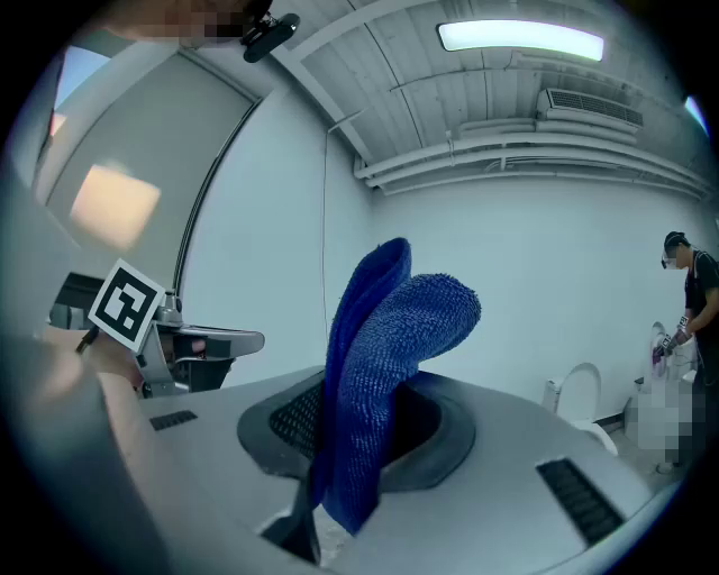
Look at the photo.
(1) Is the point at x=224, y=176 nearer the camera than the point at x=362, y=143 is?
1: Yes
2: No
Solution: 1
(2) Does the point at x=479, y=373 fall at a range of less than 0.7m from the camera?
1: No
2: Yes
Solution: 1
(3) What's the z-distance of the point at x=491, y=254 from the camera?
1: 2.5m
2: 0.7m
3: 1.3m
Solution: 3
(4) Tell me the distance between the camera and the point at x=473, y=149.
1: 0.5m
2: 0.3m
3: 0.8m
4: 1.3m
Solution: 4
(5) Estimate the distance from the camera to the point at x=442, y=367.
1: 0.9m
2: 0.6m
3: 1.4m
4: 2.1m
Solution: 3
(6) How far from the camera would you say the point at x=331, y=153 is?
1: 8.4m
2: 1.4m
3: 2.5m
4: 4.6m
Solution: 2
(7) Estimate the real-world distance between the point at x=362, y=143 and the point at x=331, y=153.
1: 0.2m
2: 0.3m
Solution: 2
